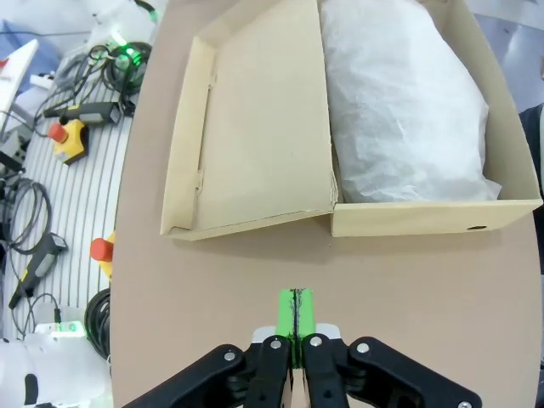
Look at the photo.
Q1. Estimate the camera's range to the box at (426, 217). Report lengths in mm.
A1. Around 258mm

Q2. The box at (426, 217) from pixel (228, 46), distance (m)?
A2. Around 0.390m

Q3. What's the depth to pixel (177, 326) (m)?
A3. Around 0.363m

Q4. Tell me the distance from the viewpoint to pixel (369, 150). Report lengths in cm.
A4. Around 29.3cm

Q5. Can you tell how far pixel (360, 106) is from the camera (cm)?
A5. Around 30.6cm

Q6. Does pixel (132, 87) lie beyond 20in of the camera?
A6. Yep

